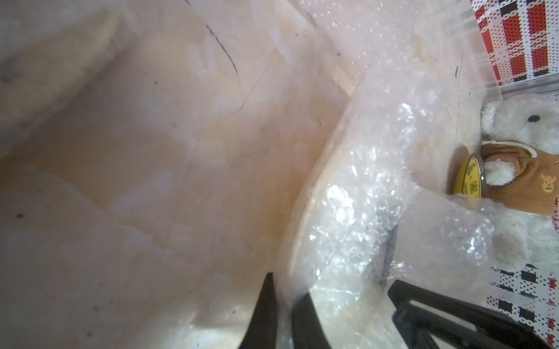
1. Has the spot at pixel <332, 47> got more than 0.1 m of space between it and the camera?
yes
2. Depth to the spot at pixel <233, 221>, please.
It's 10.6 cm away.
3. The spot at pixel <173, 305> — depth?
9.0 cm, roughly.
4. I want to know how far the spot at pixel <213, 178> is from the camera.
The camera is 9.9 cm from the spot at pixel <213, 178>.
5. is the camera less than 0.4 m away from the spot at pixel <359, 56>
yes
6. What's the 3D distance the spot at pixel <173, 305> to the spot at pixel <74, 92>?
9.0 cm or so.
